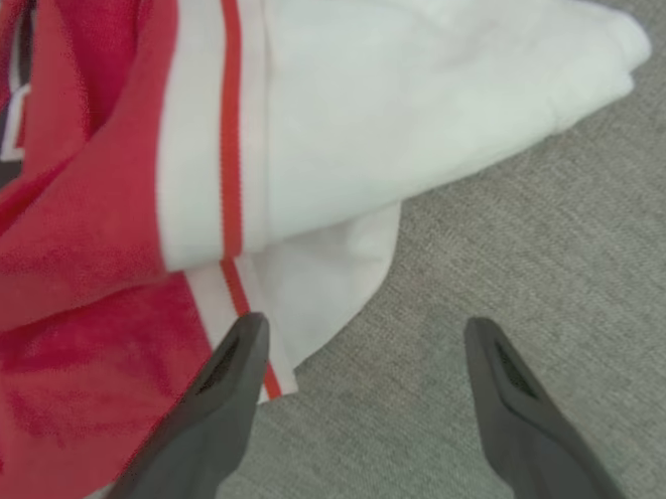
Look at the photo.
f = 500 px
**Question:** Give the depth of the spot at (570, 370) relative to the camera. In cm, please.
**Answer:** 13.0 centimetres

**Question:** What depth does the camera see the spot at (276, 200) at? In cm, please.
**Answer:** 9.3 centimetres

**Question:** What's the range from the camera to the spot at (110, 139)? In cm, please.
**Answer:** 9.3 centimetres

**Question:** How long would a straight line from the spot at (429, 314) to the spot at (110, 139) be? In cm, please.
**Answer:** 8.5 centimetres

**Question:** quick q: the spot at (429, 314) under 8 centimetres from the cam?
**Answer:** No

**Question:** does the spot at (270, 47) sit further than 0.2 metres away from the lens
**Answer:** No

